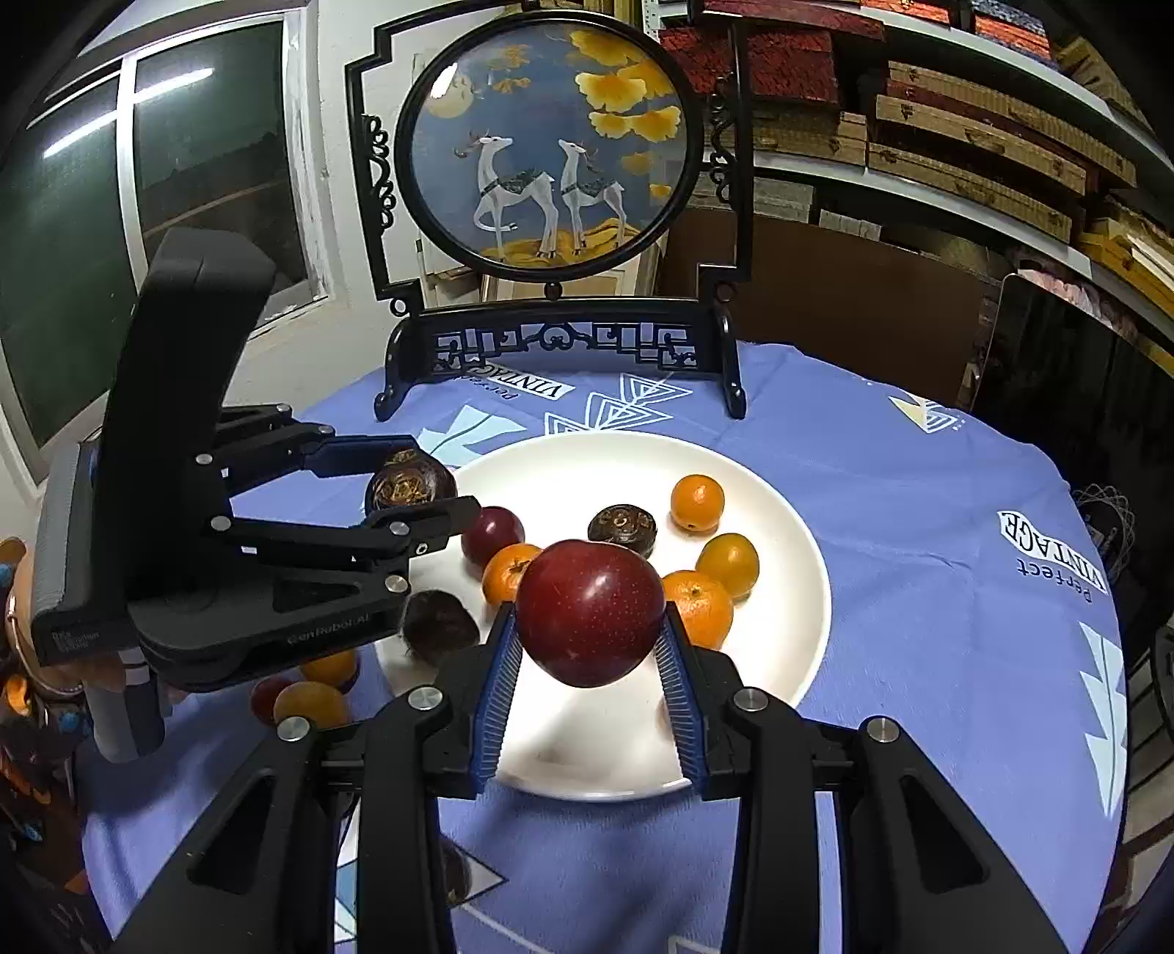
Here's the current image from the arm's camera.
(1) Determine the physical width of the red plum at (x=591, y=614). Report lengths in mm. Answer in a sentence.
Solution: The physical width of the red plum at (x=591, y=614) comes out to 35 millimetres.
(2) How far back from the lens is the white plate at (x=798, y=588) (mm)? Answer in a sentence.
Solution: The white plate at (x=798, y=588) lies at roughly 233 millimetres from the camera.
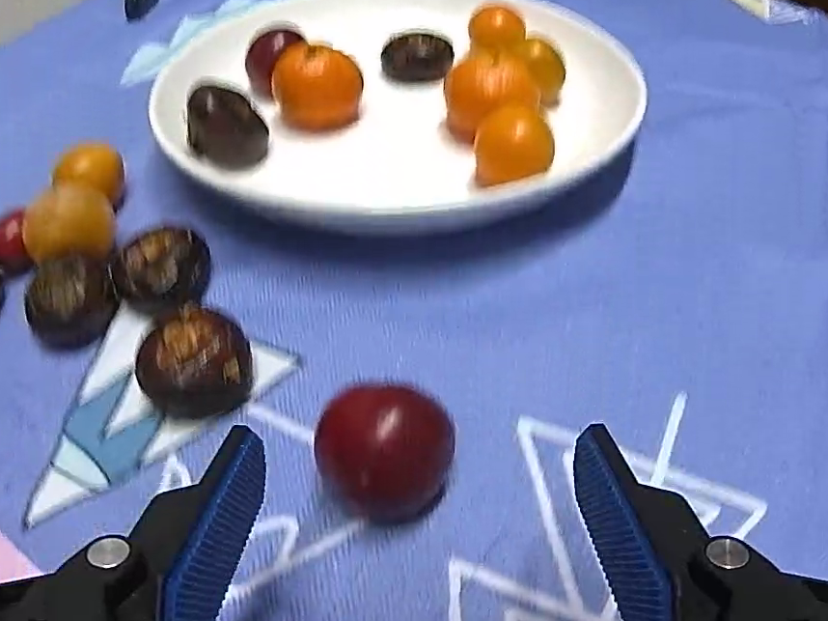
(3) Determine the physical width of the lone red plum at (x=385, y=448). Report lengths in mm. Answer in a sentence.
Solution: The physical width of the lone red plum at (x=385, y=448) comes out to 37 millimetres.
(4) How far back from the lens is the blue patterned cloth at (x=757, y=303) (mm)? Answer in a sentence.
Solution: The blue patterned cloth at (x=757, y=303) lies at roughly 215 millimetres from the camera.
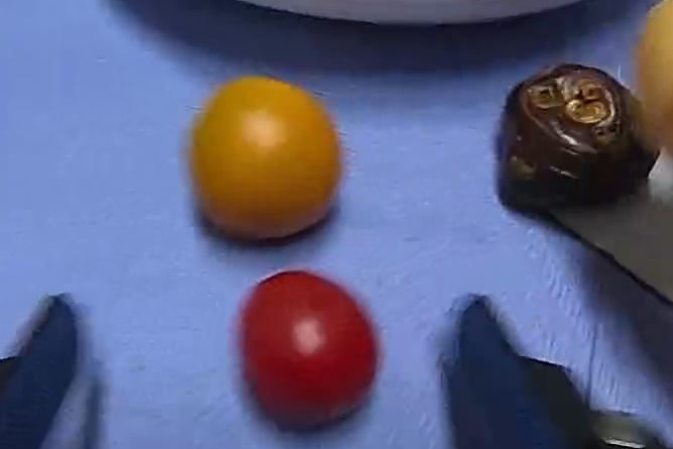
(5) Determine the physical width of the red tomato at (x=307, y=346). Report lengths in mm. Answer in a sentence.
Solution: The physical width of the red tomato at (x=307, y=346) comes out to 27 millimetres.
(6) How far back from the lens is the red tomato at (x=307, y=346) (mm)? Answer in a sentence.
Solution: The red tomato at (x=307, y=346) lies at roughly 110 millimetres from the camera.
